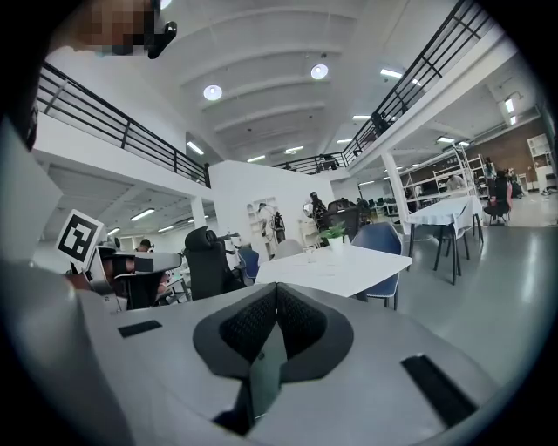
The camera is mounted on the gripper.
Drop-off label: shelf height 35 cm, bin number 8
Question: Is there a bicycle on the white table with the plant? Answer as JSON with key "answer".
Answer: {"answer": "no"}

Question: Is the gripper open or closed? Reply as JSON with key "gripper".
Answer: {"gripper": "closed"}

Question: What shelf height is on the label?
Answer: 35 cm

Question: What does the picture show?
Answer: A wide-angle view over a gripper of a large, bright indoor space with white tables, chairs, a small green plant and an upper level with black railings.

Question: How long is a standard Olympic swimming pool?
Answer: 50 metres

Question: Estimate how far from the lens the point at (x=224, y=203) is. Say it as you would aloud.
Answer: four hundred five centimetres

